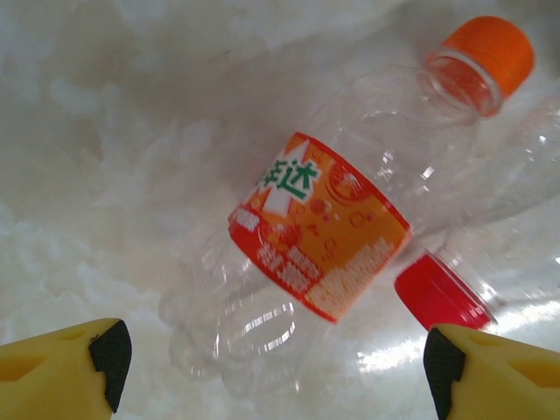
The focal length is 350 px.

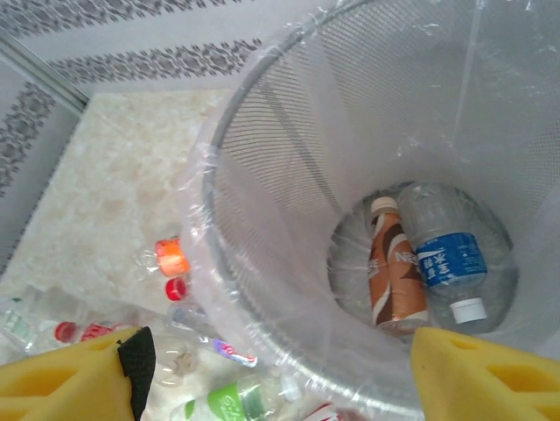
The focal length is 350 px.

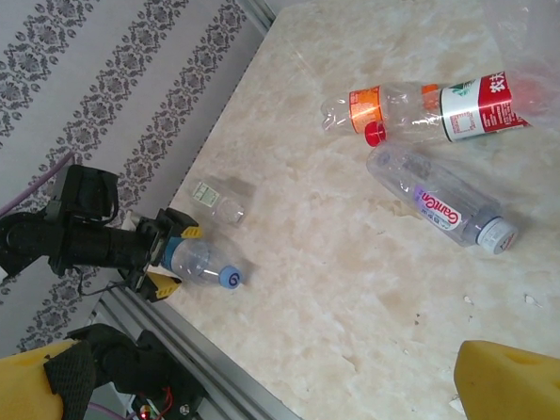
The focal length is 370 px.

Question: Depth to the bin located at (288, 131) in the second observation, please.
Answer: It's 295 millimeters away.

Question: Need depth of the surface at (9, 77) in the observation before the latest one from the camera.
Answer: The depth is 718 millimeters.

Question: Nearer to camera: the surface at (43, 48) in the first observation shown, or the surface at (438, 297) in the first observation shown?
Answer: It's the surface at (438, 297) in the first observation shown.

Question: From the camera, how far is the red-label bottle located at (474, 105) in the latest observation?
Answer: Looks like 392 millimeters.

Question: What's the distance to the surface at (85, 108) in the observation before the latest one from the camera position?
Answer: Maybe 813 millimeters.

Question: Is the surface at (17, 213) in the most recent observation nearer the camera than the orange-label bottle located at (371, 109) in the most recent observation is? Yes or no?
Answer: yes

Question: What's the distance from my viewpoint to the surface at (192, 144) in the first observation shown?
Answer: Around 156 millimeters.

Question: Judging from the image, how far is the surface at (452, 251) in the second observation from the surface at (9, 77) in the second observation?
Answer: About 895 millimeters apart.

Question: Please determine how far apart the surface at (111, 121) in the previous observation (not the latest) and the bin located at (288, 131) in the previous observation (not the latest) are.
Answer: 615 millimeters or so.

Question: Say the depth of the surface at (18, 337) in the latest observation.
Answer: 703 millimeters from the camera.

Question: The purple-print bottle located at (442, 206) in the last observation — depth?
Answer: Looks like 371 millimeters.

